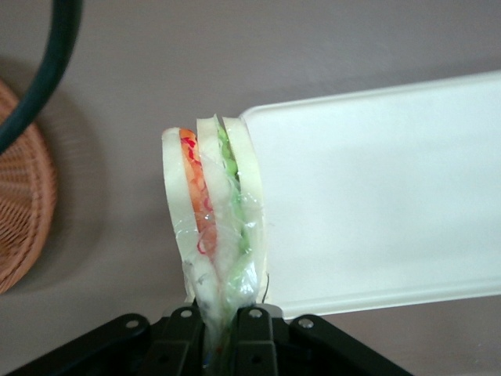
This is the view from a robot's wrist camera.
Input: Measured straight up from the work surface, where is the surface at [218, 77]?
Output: It's 0.0 centimetres up.
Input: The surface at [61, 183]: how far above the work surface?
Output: It's 0.0 centimetres up.
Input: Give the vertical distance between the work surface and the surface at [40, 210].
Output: Its height is 5.9 centimetres.
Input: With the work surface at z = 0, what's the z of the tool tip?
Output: The tips are 21.1 centimetres up.
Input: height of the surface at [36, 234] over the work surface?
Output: It's 5.8 centimetres up.
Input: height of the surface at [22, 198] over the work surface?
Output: Its height is 1.5 centimetres.
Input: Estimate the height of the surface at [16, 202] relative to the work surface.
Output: It's 1.5 centimetres up.
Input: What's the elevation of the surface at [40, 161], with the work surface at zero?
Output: Its height is 6.0 centimetres.
